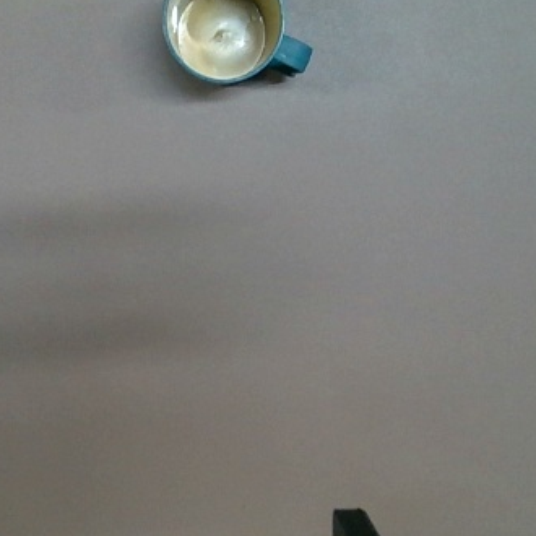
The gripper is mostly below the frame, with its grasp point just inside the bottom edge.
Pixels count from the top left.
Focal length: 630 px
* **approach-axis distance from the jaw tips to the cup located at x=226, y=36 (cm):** 37.5
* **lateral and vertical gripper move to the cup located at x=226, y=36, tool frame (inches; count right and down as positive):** [1.7, -8.9]
